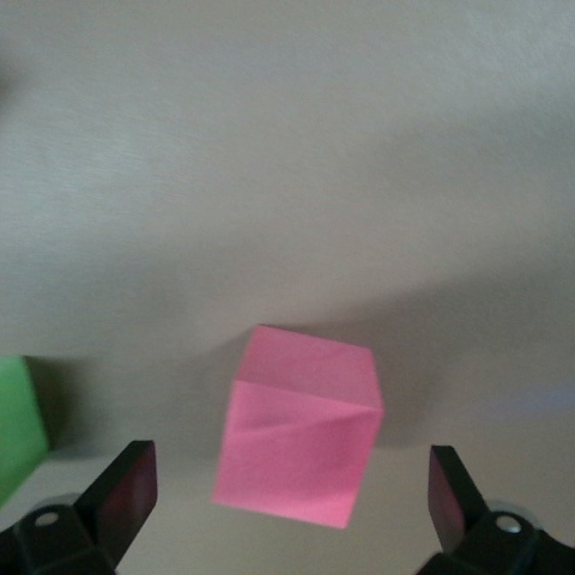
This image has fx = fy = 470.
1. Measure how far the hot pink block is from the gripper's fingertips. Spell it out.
two centimetres
